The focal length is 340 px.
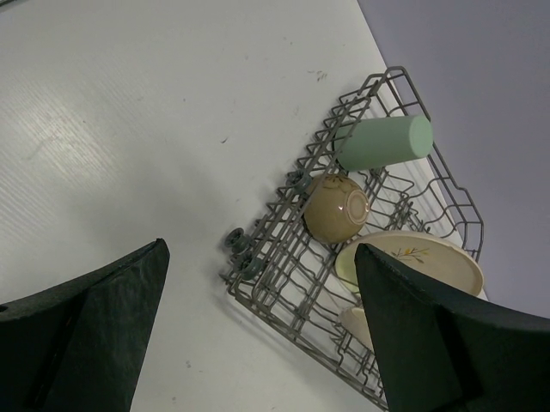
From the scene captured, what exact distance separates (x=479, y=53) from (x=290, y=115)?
34.0cm

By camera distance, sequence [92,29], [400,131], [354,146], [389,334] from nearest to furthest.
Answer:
[389,334] < [92,29] < [400,131] < [354,146]

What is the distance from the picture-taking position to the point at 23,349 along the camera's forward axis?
0.214 feet

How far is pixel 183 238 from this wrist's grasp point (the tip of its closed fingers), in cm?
27.3

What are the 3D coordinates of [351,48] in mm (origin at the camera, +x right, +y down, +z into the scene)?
(137, -280, 586)

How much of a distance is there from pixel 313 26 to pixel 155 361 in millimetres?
526

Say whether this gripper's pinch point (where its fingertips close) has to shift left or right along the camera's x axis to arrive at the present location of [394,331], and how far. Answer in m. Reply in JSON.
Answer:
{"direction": "right", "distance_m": 0.043}

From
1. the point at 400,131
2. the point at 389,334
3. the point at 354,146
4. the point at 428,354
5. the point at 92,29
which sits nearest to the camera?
the point at 428,354

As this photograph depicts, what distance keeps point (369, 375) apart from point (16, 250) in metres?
0.591

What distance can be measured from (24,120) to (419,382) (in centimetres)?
36.9

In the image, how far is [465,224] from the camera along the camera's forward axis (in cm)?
81.7

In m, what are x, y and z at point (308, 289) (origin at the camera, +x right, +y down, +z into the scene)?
(0.054, 0.127, 0.526)

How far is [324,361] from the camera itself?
21.63 inches

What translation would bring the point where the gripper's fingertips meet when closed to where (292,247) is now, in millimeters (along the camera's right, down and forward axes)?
(34, 42, 356)

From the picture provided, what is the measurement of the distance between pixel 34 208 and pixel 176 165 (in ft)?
0.482

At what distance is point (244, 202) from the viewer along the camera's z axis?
0.453 metres

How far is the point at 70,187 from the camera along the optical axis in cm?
32.9

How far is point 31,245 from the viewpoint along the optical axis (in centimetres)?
31.1

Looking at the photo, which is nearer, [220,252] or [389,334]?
[389,334]

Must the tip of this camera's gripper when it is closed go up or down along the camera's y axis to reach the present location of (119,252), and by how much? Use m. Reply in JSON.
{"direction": "down", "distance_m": 0.030}

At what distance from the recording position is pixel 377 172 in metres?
0.630

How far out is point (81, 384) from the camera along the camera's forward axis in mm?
84

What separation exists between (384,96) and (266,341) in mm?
487

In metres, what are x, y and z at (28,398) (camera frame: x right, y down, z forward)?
(-0.051, 0.040, 0.070)

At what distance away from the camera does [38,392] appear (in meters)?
0.071

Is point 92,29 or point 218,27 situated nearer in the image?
point 92,29
